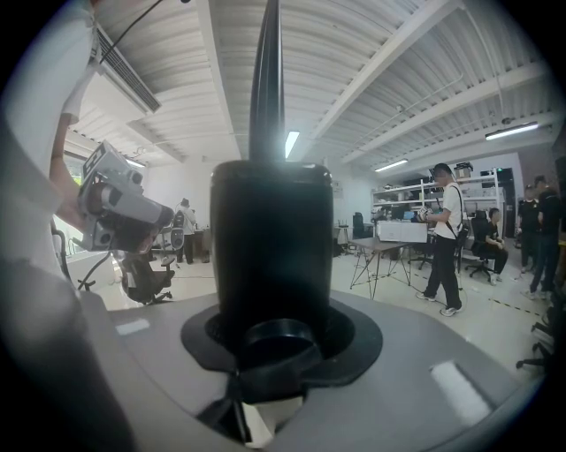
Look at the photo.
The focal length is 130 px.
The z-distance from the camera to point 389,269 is 2.1 m.
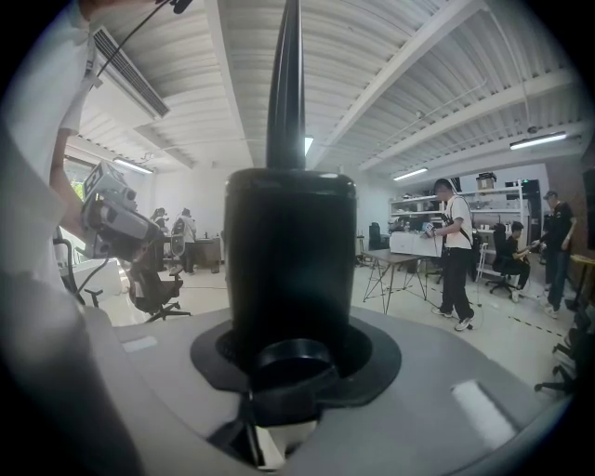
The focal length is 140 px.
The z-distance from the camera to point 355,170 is 3.9 m.
